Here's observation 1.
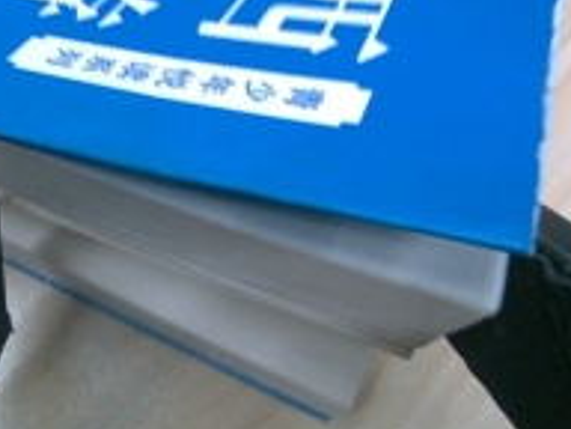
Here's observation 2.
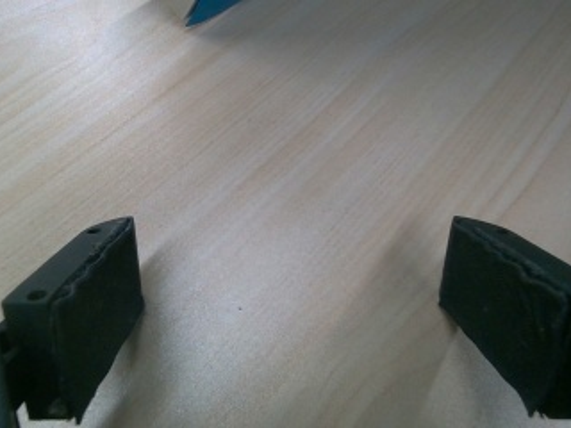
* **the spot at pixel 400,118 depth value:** 14.0 centimetres
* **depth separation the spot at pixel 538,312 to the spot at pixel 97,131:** 6.3 centimetres
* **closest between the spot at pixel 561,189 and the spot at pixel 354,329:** The spot at pixel 354,329
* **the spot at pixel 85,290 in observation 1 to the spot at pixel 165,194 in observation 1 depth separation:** 3.2 centimetres
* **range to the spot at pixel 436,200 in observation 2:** 12.5 centimetres
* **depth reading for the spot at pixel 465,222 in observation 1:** 6.6 centimetres
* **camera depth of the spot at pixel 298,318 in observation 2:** 10.3 centimetres
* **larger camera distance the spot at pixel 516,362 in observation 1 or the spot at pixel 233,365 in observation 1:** The spot at pixel 233,365 in observation 1
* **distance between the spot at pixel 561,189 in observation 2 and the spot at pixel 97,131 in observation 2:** 15.3 centimetres
